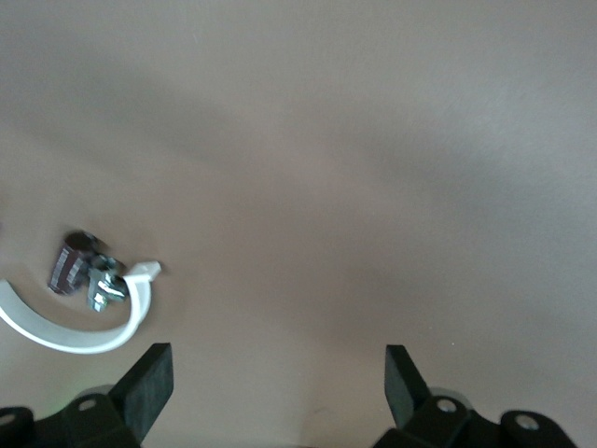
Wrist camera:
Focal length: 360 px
> Is the white curved clip right of the gripper or left of it?
Left.
> How far should I advance the hand so its fingertips are level with the white curved clip?
~0.216 m.
